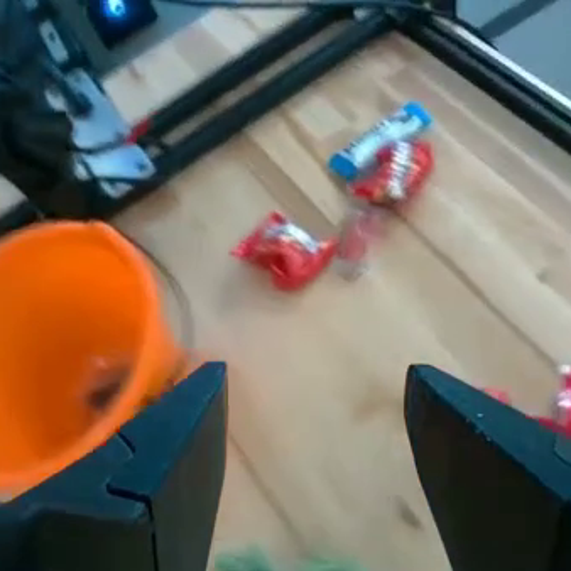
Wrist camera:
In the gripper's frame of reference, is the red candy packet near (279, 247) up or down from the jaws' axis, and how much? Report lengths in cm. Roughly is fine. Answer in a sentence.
You'd move 6 centimetres down.
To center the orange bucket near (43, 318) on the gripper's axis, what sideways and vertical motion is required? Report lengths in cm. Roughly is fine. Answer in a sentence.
It's 18 centimetres left and 10 centimetres down in the gripper's frame.
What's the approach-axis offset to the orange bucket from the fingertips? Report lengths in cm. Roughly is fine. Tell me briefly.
27 centimetres more.
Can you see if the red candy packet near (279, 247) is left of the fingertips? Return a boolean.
True
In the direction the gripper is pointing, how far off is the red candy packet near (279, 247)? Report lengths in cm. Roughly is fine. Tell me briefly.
32 centimetres forward.
